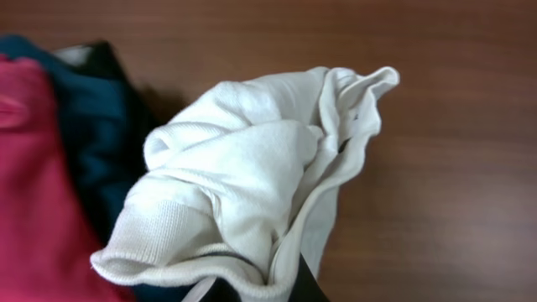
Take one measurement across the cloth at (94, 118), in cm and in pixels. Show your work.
Actual size ≈ 6.2 cm
Endpoints: (61, 136), (134, 97)
Size in pixels = √((134 - 61)² + (136 - 97)²) = 83 px
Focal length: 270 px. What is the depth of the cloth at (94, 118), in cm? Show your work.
Depth = focal length × actual size / size in pixels = 270 × 6.2 / 83 = 20.2 cm
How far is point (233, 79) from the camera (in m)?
0.337
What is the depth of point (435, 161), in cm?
31.7
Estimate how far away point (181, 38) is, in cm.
35.0
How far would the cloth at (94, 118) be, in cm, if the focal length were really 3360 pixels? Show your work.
Depth = focal length × actual size / size in pixels = 3360 × 6.2 / 83 = 251.0 cm
